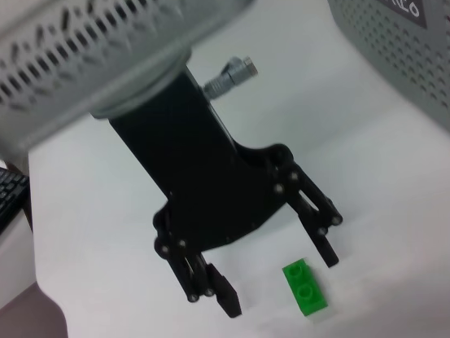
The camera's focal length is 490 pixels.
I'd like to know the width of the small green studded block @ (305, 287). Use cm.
1.6 cm
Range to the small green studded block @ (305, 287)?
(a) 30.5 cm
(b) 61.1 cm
(a) 30.5 cm
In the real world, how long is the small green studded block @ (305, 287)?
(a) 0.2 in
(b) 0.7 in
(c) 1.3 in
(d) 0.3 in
(c) 1.3 in
